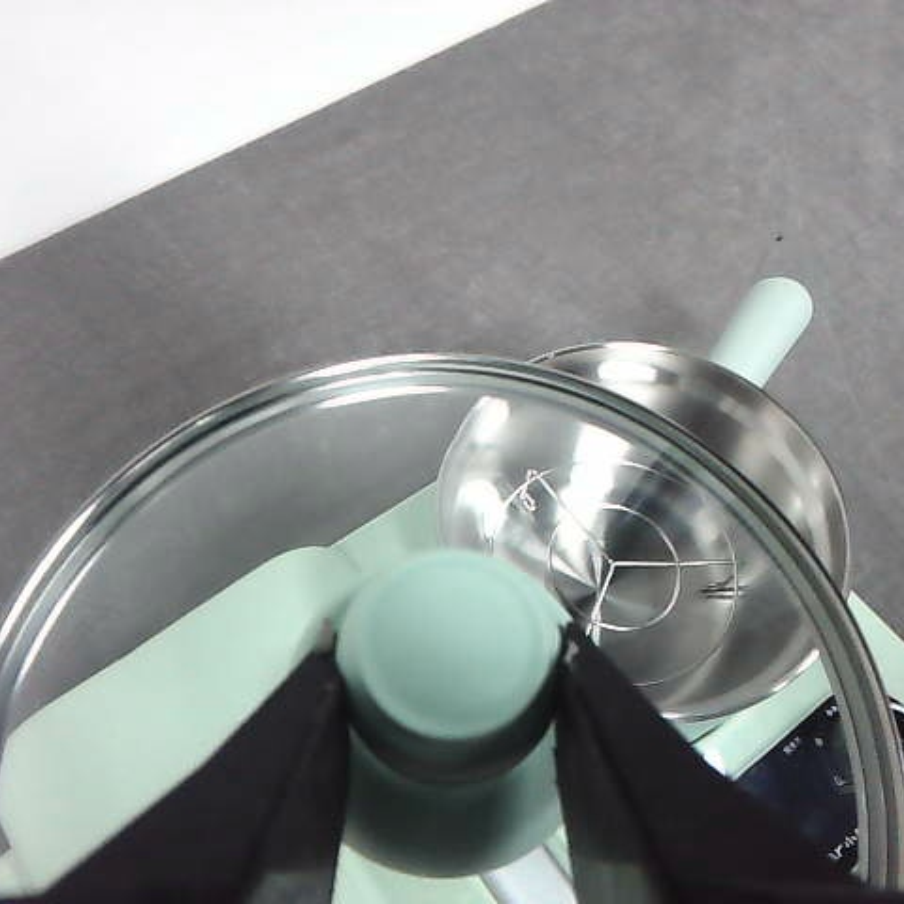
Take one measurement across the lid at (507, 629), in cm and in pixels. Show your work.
Physical size ≈ 15.0 cm
Edges: (5, 623), (858, 634)
Size in the image = √((858 − 5)² + (634 − 623)²) = 853 px
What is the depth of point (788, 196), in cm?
59.8
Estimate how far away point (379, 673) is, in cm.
10.5
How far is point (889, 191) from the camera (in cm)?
60.2
